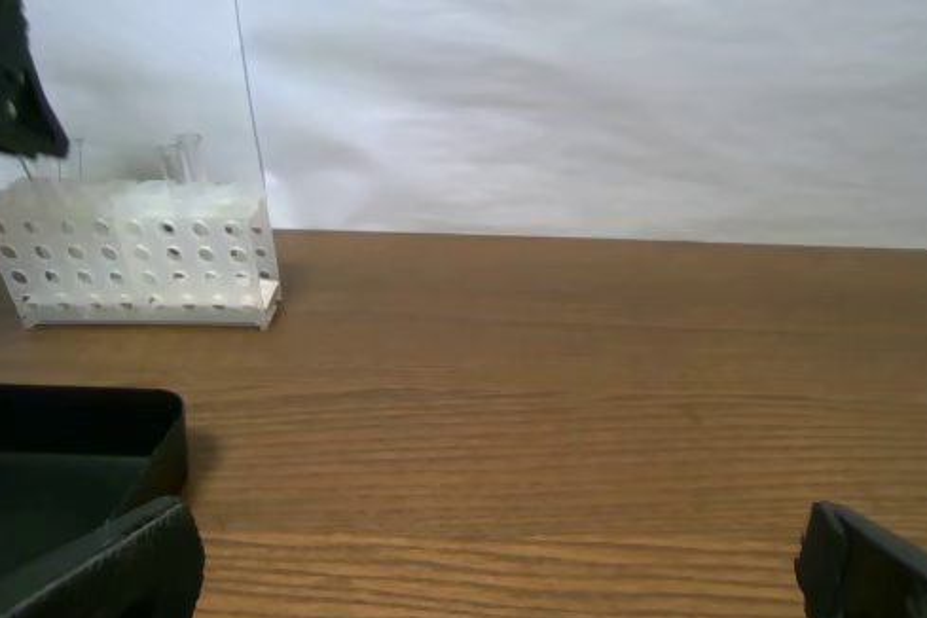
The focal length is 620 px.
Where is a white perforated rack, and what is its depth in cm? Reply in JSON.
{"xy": [107, 268], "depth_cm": 43.4}
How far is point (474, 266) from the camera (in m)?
0.56
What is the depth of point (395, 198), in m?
0.61
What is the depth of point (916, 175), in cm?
60.1
